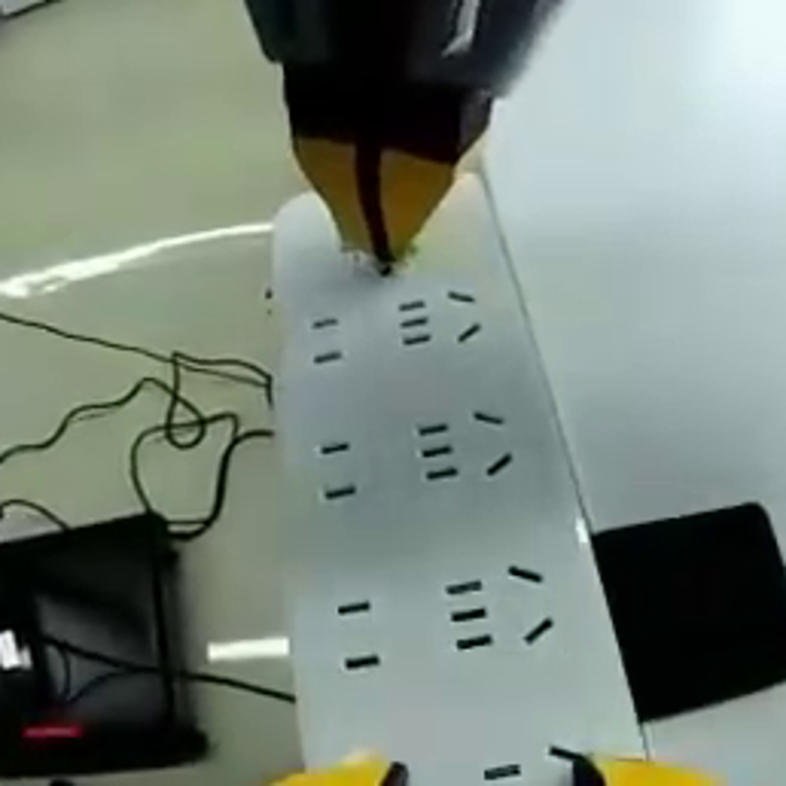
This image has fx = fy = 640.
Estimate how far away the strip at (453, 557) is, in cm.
14.9
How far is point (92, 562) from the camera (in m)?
0.826
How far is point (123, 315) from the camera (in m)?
1.112
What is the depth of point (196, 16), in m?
1.787
